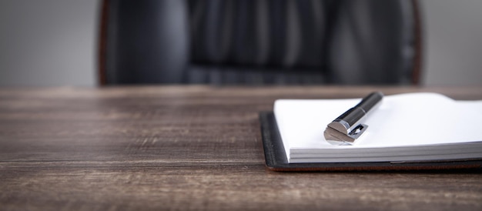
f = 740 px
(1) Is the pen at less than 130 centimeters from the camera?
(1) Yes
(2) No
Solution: 1
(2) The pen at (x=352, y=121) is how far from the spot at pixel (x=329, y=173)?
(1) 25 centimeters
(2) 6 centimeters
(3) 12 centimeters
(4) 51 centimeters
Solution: 2
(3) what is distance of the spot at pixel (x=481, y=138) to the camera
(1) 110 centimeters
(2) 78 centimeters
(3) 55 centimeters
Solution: 3
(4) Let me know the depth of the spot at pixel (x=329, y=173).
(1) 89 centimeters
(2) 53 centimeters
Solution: 2
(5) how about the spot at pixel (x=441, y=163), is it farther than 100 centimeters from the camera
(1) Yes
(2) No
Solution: 2
